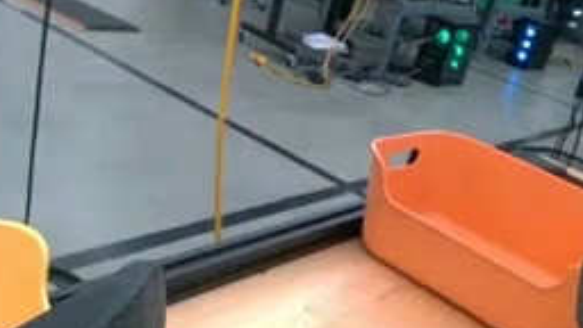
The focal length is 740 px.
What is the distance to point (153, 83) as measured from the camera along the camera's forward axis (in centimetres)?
328.3

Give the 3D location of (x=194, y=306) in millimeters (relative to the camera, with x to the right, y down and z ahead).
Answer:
(-56, 83, 430)

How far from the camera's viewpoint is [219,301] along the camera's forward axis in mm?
439

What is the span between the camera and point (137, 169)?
245.1 cm

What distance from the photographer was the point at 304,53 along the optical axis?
405.9 centimetres

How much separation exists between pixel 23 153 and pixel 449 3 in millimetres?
2684

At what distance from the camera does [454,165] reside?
0.636 meters

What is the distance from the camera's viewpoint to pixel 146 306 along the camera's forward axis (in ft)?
0.317

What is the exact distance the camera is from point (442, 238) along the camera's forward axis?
0.510 metres

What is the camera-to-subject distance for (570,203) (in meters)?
0.574

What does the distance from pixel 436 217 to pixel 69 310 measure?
0.580 m

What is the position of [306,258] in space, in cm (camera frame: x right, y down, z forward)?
(1.1, 6.6, 52.1)

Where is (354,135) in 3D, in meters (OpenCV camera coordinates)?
(0.278, -0.127, 3.271)

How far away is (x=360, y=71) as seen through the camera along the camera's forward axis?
4169 mm
